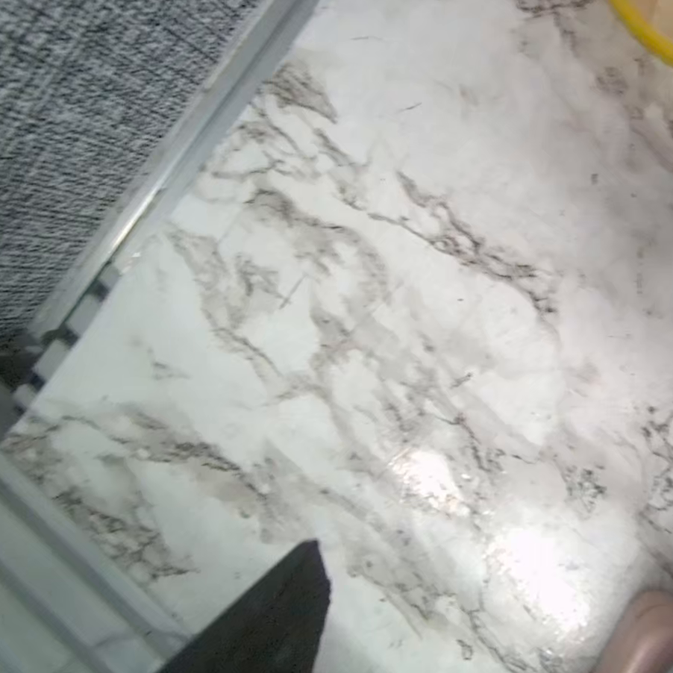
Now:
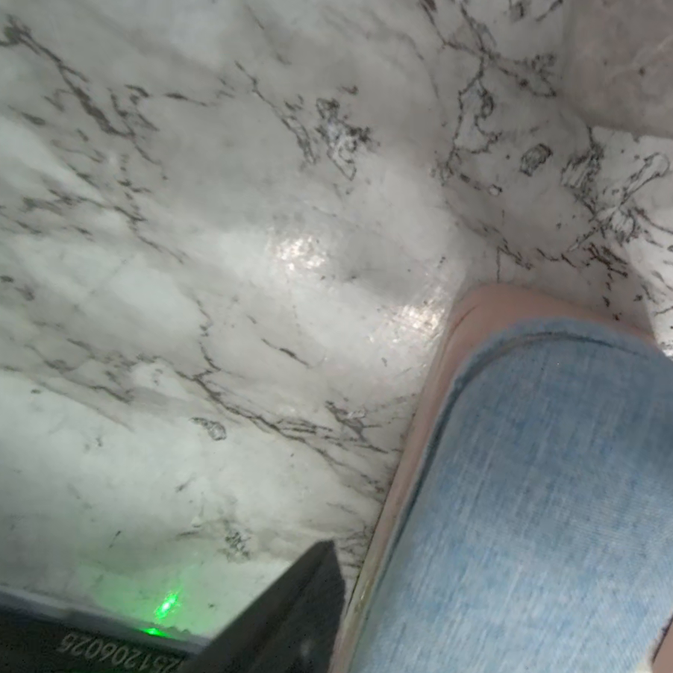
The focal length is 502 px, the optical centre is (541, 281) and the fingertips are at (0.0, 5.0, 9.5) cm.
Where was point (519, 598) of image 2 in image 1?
out of view
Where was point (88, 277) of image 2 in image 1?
[437, 538]
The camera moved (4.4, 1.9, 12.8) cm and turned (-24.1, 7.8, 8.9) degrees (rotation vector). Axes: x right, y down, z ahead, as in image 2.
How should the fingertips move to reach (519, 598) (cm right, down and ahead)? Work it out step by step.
Same point in image 1: out of view, so can't triangulate
Estimated depth: about 9.6 cm
Right of the camera: about -0.4 cm
Down from the camera: about 5.7 cm
Offset = (right, down, depth) - fingertips = (-0.4, 5.7, 9.6) - (0.0, 5.0, 9.5) = (-0.4, 0.7, 0.1) cm
Between the fingers? yes
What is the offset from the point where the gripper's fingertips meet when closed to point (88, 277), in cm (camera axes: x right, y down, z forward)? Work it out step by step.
Same point in image 1: (437, 538)
Lens distortion: small
Without the rotation = (437, 538) rotated by (24.1, -7.8, -8.9) degrees = (402, 328)
Disparity in x = 402 - 88 = 314 px
Pixels from centre = 402 - 541 = -139 px
Depth = (focal length * move right - pixels from centre * move ahead) / disparity = (502 * 4.4 - (-139) * 12.8) / 314 = (2208.8 - (-1779.2)) / 314 = 3988 / 314 = 12.7 cm
Right of the camera = (x - centre x) * depth / focal length = (88 - 541) * 12.7 / 502 = -11.5 cm
Down from the camera = (y - centre y) * depth / focal length = (277 - 281) * 12.7 / 502 = -0.1 cm
Offset = (right, down, depth) - fingertips = (-11.5, -0.1, 12.7) - (0.0, 5.0, 9.5) = (-11.5, -5.1, 3.2) cm
Between the fingers? no
